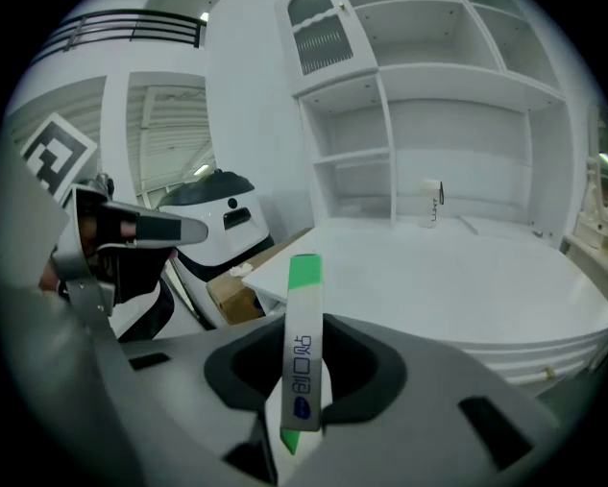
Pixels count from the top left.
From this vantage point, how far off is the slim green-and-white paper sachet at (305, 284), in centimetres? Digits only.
10.2
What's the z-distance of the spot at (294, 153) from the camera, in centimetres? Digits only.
77.4
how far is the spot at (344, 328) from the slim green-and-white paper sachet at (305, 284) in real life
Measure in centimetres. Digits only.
3.9
